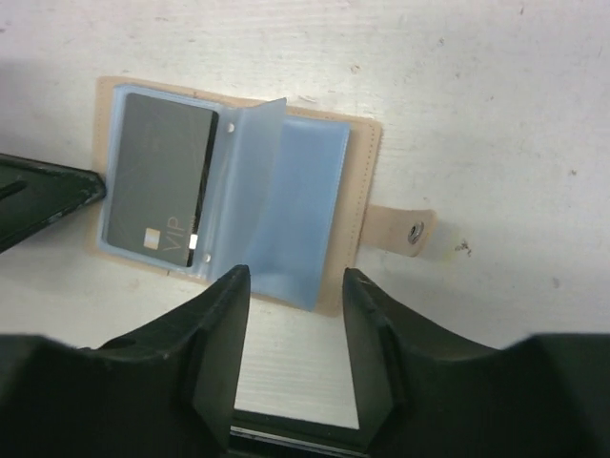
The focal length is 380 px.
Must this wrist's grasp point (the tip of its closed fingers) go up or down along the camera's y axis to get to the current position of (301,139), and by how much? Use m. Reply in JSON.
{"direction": "up", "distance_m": 0.064}

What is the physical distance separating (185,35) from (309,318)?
6.64 inches

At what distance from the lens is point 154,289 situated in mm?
221

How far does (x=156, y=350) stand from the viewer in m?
0.067

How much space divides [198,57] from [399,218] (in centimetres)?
13.8

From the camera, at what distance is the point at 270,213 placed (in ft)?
0.665

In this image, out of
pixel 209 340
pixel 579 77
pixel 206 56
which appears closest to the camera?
pixel 209 340

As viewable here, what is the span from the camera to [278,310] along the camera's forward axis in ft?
0.685

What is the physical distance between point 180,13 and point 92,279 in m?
0.162

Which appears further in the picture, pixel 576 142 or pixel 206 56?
pixel 206 56

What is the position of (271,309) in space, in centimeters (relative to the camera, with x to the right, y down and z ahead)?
(-1.8, 4.6, 20.9)

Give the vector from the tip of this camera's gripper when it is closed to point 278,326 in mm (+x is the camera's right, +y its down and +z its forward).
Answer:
(-11, 37, 60)

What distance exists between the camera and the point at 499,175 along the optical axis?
0.599ft

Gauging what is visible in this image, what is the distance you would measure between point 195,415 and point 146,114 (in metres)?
0.177

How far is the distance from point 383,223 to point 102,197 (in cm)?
15.9

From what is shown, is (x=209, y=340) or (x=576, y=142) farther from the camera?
(x=576, y=142)

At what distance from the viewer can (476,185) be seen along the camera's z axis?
0.606 feet

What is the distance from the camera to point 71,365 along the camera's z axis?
4.1 centimetres

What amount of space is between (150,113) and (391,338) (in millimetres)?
184

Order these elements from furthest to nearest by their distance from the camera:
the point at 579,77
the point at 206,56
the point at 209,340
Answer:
1. the point at 206,56
2. the point at 579,77
3. the point at 209,340

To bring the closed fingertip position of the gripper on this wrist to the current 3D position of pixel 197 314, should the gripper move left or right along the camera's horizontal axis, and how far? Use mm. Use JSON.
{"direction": "left", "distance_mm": 23}

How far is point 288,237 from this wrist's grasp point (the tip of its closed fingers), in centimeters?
5.5

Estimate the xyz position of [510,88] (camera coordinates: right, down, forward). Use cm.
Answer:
(9.9, -6.7, 17.8)

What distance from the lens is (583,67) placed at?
17.2cm

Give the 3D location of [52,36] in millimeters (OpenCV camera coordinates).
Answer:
(-146, -112, 217)

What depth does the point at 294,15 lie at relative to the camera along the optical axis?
0.193m
